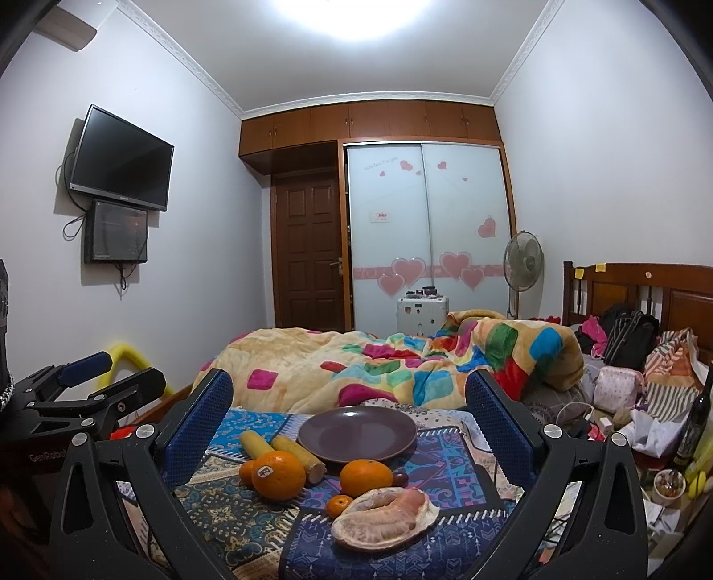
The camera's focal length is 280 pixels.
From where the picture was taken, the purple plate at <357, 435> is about 42.5 centimeters away.
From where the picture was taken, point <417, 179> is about 219.9 centimeters away.
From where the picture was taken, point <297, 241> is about 298.1 centimeters away.
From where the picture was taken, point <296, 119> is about 224.1 centimeters away.
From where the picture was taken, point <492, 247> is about 214.2 centimeters away.
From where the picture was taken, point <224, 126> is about 200.1 centimeters away.
